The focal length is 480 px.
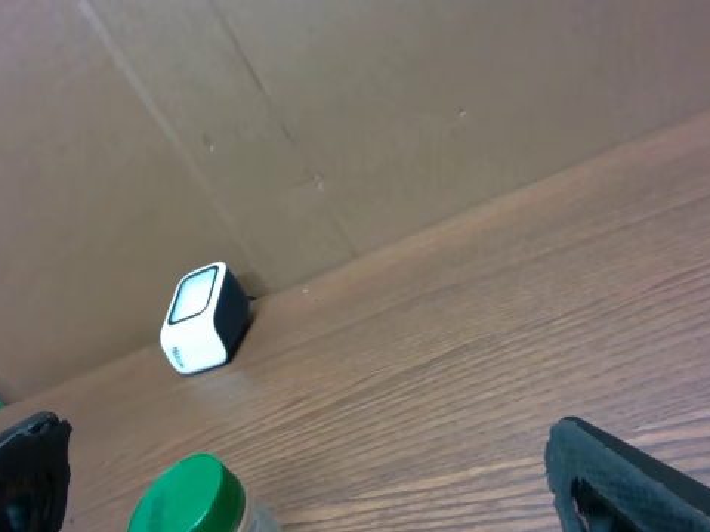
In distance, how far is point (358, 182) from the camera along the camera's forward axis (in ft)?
2.014

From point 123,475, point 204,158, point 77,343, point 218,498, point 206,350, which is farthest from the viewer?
point 77,343

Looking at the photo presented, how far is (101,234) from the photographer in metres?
0.691

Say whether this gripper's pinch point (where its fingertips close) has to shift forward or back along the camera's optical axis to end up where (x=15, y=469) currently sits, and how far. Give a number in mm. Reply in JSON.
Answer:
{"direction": "back", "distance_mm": 24}

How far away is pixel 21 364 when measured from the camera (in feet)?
2.823

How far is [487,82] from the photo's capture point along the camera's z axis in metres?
0.544

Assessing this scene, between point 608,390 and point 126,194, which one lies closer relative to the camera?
point 608,390

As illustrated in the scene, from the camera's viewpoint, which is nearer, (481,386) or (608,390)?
(608,390)

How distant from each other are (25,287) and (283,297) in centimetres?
46.0

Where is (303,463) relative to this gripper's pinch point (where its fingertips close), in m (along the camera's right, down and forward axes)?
(-0.033, 0.121, 0.281)

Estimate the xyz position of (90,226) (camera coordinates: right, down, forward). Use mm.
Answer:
(-394, -58, 686)

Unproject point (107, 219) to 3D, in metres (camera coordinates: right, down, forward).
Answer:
(-0.363, -0.068, 0.676)

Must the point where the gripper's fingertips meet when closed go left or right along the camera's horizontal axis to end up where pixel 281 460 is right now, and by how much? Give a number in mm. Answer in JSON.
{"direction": "left", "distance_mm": 53}

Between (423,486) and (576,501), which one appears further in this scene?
(423,486)

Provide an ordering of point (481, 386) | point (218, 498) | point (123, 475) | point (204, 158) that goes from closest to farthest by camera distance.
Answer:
point (218, 498), point (481, 386), point (123, 475), point (204, 158)

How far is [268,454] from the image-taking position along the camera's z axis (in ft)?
1.321

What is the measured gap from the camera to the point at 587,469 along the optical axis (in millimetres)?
87

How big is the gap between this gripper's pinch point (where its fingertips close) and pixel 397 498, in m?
0.246

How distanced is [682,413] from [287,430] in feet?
0.935

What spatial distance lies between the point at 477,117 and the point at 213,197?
35.1cm

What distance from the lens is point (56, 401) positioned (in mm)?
767

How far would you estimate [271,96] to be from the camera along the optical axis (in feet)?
1.868

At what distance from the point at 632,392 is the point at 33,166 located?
744 millimetres

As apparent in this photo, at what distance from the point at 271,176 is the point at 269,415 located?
0.312 meters

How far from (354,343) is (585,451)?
0.400 m

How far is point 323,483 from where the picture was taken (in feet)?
1.141

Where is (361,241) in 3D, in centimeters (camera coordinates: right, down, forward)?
(0.8, -3.3, 65.3)
